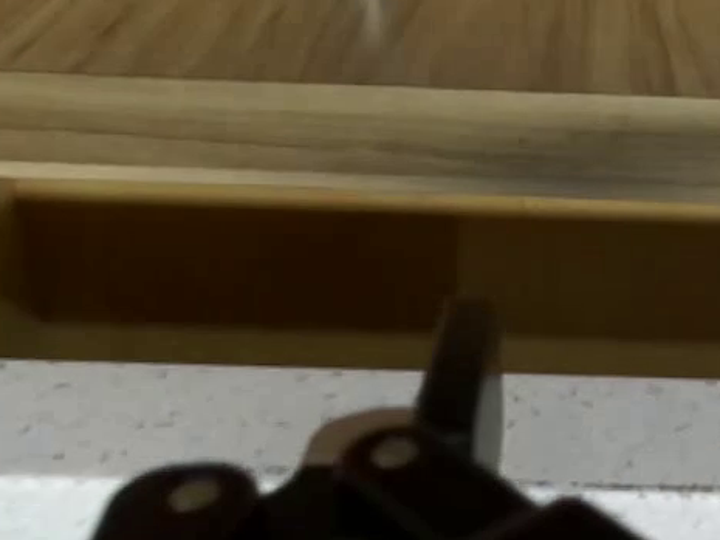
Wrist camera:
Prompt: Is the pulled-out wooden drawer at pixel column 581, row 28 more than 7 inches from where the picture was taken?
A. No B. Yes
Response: B.

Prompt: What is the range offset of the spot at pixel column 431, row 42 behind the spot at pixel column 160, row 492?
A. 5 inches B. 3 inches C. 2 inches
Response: A.

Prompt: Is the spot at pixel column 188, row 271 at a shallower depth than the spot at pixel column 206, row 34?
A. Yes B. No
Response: B.

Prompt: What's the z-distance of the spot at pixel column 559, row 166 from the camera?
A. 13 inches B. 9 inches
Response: B.

